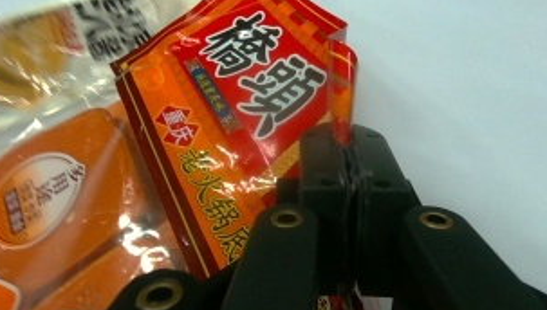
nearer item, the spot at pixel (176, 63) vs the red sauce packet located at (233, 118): the red sauce packet located at (233, 118)
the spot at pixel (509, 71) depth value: 20 cm
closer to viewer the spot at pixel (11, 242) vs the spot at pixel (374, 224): the spot at pixel (374, 224)
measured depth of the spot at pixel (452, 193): 17 cm
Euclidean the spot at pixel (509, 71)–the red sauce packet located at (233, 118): 16 cm
